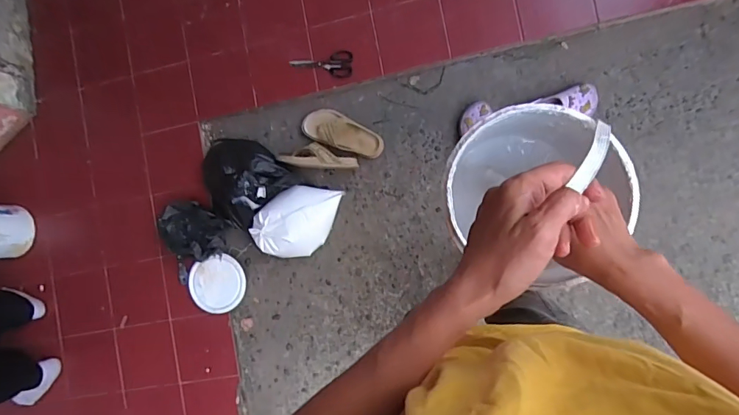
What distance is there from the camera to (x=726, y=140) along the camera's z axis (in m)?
1.21

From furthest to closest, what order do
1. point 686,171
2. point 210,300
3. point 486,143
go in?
point 210,300
point 686,171
point 486,143

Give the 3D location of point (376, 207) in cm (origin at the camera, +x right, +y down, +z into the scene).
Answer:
(2.2, -0.1, 136.0)

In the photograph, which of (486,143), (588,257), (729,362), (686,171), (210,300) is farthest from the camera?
(210,300)

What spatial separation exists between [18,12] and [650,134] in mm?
2086

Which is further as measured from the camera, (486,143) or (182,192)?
(182,192)

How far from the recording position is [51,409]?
4.985 ft

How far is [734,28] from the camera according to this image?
1.21m

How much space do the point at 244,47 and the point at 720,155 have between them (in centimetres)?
143.0

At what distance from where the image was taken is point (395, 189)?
134.3 cm

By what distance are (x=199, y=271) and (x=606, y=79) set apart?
52.80 inches

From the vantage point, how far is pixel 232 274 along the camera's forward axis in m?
1.39

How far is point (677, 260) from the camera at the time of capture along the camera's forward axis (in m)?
1.23

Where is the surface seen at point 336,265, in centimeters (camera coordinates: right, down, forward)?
(-10.5, 18.1, 137.6)

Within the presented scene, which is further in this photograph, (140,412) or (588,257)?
(140,412)

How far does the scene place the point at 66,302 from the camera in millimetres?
1478

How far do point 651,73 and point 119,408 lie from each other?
195.0 cm

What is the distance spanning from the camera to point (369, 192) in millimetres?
1362

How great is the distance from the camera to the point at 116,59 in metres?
1.47

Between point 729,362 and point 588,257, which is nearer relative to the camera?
point 729,362

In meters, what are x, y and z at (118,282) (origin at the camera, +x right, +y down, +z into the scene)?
(-0.834, 0.248, 1.458)

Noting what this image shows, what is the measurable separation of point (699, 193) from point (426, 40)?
34.44 inches

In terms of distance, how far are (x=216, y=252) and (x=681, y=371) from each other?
4.265ft
